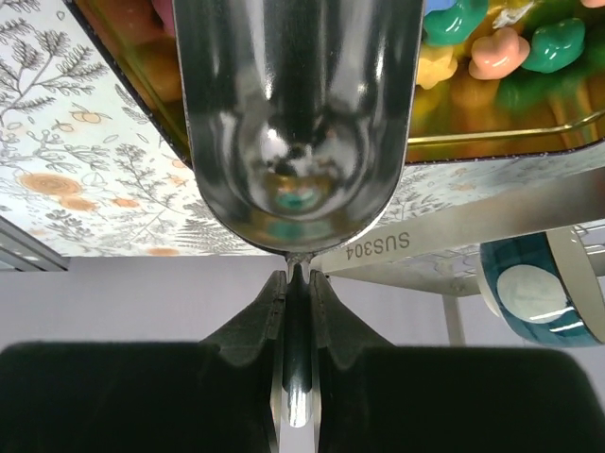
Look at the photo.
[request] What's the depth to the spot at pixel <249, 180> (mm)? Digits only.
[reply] 96
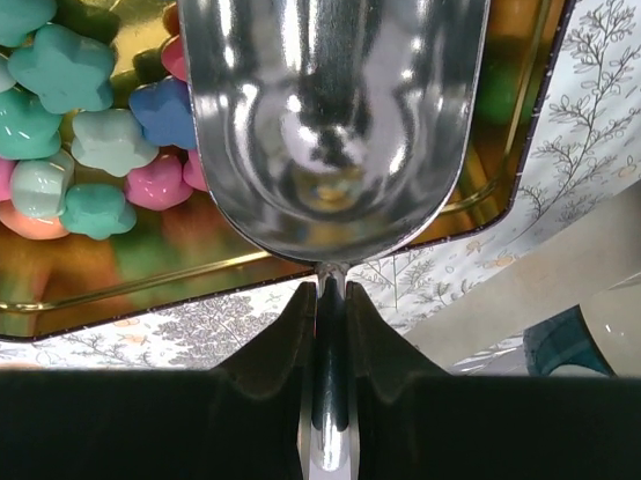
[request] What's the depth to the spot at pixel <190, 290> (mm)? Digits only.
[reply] 169
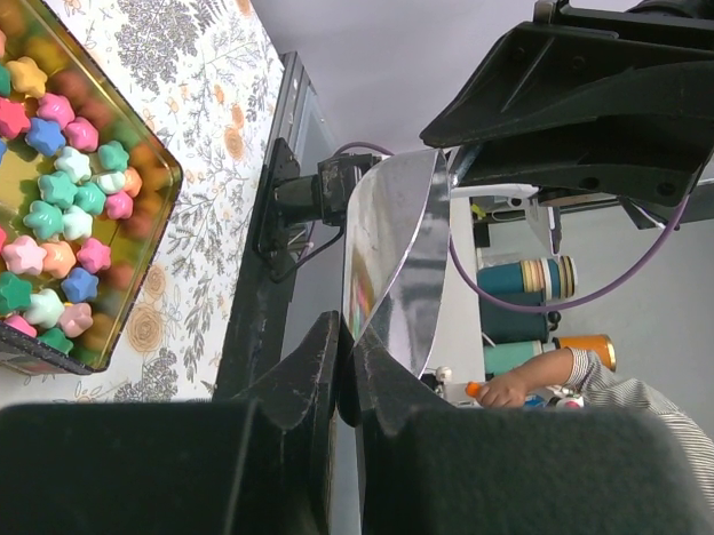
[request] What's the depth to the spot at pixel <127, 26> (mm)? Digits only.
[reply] 382
